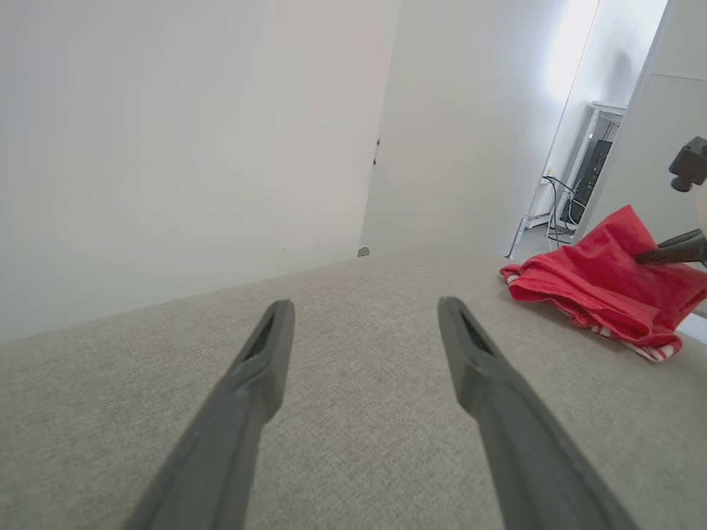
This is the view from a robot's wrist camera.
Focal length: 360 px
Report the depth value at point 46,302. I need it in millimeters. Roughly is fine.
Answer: Its depth is about 369 mm.
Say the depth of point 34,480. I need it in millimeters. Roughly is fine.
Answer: It's roughly 152 mm from the lens.
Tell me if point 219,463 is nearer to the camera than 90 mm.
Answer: yes
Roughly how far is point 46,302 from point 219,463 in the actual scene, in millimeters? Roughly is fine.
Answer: I'd say 419 mm.
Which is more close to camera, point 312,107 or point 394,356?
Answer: Point 394,356 is nearer.
